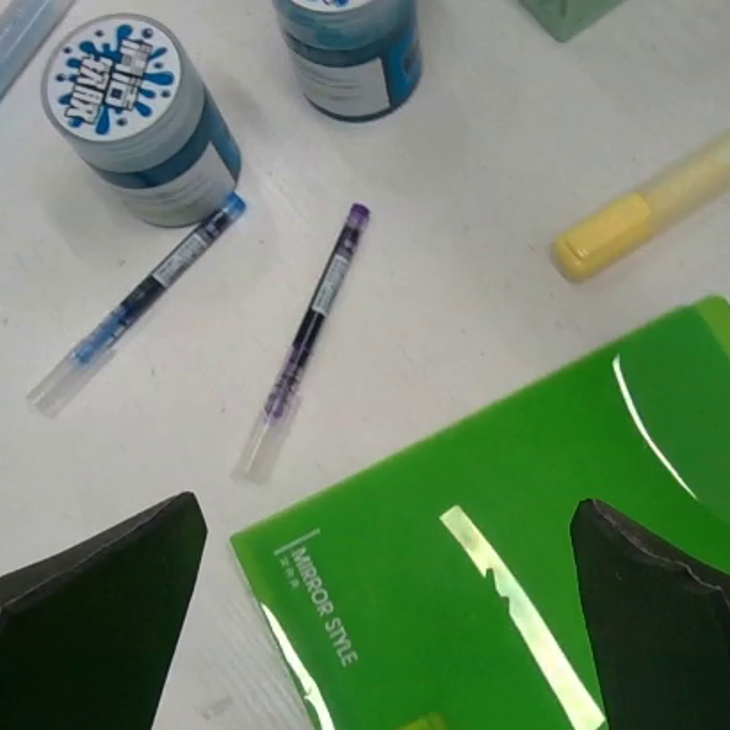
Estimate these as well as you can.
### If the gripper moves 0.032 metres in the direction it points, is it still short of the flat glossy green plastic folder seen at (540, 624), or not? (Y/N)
Y.

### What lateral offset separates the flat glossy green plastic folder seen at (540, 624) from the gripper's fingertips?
0.059 metres to the right.

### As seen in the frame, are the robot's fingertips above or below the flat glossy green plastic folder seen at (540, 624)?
Above.

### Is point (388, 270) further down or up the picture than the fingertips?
Up.

